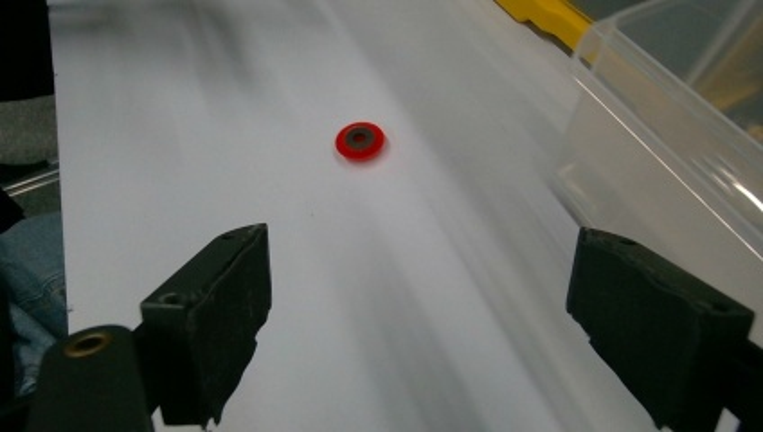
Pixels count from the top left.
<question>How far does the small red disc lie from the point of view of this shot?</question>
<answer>23.9 centimeters</answer>
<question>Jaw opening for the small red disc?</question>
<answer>2.8 centimeters</answer>
